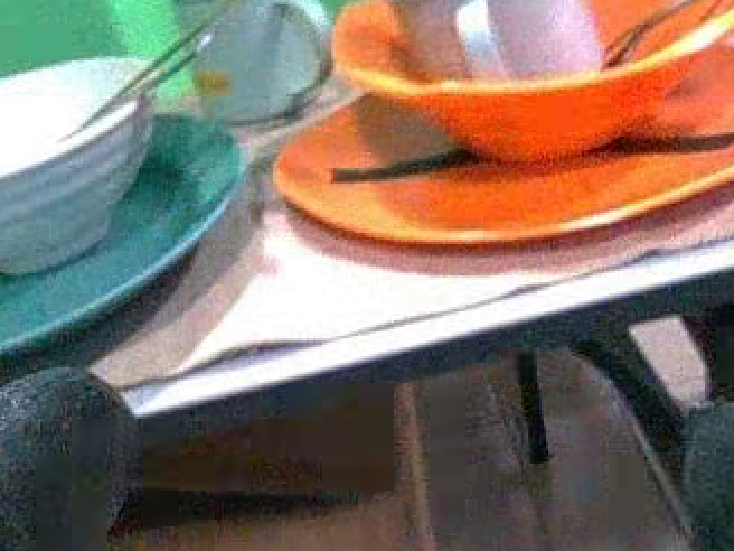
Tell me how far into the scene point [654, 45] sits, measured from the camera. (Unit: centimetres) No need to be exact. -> 41 centimetres
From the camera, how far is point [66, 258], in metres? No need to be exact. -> 0.40 metres
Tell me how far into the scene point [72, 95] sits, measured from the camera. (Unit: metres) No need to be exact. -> 0.46 metres
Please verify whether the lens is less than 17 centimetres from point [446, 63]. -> no
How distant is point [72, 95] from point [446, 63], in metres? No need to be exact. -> 0.20 metres
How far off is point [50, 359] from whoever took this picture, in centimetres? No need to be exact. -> 34 centimetres
